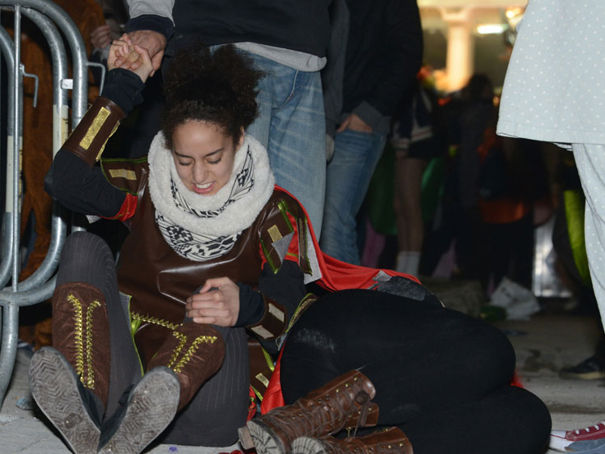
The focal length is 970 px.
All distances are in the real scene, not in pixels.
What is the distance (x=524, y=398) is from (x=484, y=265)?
6.81 meters

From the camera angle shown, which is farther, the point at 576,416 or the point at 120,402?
the point at 576,416

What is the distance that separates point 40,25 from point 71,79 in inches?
8.8

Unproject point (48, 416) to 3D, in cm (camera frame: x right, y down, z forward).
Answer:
(-67, 50, 249)

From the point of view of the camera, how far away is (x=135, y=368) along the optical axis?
2.95 metres

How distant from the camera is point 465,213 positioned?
380 inches

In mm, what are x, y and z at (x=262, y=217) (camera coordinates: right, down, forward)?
(-126, -29, 3030)

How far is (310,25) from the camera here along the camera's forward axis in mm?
3233

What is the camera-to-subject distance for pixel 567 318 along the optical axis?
808cm

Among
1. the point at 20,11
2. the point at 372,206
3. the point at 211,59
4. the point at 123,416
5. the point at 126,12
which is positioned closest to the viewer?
the point at 123,416

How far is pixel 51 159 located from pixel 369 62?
5.28ft

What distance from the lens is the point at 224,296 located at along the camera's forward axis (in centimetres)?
274

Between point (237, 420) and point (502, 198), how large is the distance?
6.47 m

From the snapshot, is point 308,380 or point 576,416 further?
point 576,416

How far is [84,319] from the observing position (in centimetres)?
270

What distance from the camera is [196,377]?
2584 mm

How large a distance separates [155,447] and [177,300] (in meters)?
0.46

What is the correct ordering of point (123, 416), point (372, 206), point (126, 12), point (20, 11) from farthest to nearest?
point (372, 206), point (126, 12), point (20, 11), point (123, 416)

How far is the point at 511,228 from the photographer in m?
9.43

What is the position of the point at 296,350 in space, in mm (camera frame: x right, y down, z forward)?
(-17, 360, 2811)

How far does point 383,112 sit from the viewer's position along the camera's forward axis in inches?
182

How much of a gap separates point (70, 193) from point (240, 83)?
0.61 metres

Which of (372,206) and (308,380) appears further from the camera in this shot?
(372,206)
